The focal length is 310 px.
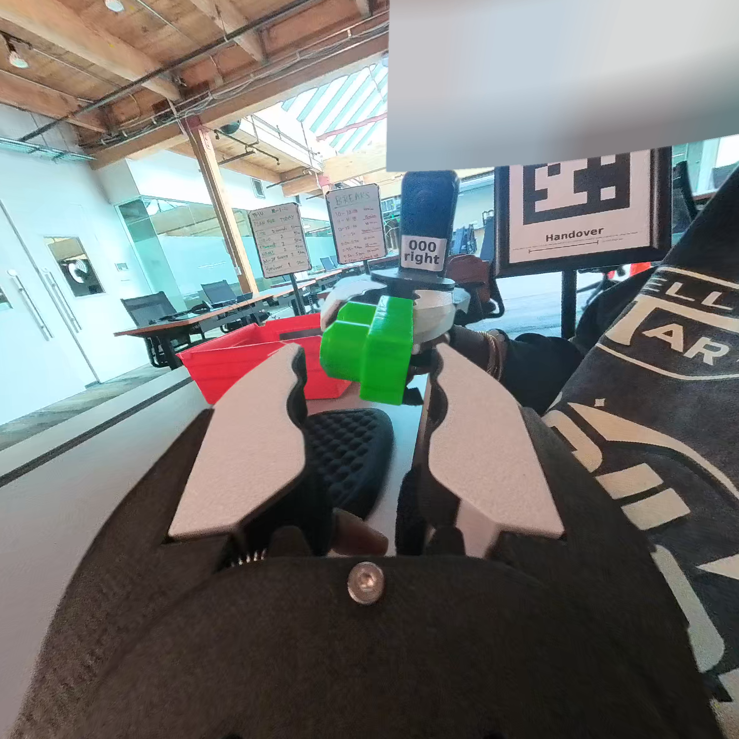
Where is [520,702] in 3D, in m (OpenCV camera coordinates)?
(0.019, 0.041, 0.038)

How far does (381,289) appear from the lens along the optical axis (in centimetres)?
22.4

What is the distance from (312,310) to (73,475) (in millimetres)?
4285

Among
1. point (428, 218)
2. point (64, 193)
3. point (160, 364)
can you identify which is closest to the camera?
point (428, 218)

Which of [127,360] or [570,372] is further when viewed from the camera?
[127,360]

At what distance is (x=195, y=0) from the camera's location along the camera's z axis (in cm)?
260.1

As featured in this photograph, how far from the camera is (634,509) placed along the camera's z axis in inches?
6.80

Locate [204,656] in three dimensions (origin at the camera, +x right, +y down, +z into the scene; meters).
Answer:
(-0.022, 0.039, 0.042)

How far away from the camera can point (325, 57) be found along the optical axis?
3.390m

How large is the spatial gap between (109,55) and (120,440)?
4680 millimetres

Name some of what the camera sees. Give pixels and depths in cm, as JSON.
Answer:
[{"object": "red bin", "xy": [239, 360], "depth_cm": 48.1}, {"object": "marker sign", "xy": [575, 208], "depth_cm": 51.2}]

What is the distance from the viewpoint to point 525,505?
65 mm

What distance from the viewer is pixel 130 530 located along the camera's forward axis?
61mm

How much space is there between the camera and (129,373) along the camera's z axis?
473.8cm

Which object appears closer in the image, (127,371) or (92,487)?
(92,487)

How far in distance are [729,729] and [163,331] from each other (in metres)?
2.930

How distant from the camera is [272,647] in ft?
0.140

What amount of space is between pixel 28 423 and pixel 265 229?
387.4 cm
